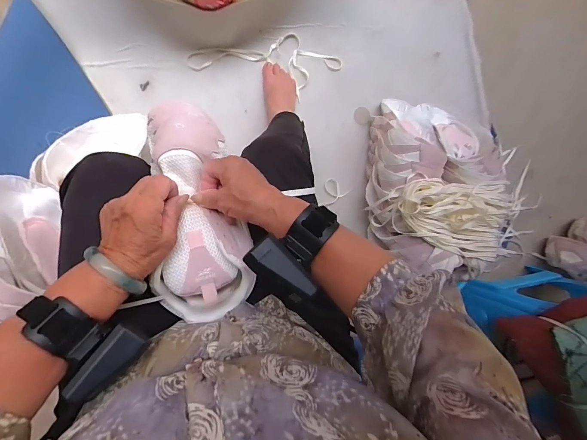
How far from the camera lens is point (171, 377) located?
0.731 ft

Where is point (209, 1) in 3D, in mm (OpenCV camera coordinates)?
(-167, -432, 596)

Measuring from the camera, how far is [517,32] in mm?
1169

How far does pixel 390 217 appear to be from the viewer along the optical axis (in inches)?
27.32

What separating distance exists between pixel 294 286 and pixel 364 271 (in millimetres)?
63

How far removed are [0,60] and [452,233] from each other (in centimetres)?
107.8

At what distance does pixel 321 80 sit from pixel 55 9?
0.622m

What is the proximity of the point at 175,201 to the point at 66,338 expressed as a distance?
154 millimetres

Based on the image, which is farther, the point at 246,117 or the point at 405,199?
the point at 246,117

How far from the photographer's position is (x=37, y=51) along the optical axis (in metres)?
0.647

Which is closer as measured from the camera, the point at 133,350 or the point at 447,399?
the point at 447,399

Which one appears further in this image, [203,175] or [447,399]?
[203,175]

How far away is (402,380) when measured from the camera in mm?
233

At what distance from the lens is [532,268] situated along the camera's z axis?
87.5 centimetres

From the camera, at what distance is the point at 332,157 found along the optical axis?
810 mm

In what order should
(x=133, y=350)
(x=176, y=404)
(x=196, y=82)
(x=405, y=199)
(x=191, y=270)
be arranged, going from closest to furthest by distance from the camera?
(x=176, y=404), (x=133, y=350), (x=191, y=270), (x=405, y=199), (x=196, y=82)

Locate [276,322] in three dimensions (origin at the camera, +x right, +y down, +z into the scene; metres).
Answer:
(-0.020, 0.119, 0.351)

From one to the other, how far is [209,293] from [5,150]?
0.686 m

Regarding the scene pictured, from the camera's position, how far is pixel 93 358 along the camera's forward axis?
0.259 metres

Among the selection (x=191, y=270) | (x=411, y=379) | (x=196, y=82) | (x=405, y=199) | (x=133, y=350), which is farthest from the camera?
(x=196, y=82)

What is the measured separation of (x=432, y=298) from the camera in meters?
0.229

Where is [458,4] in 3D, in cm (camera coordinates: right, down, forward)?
(42.6, -55.6, 78.1)

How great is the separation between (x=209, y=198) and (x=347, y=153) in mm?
551
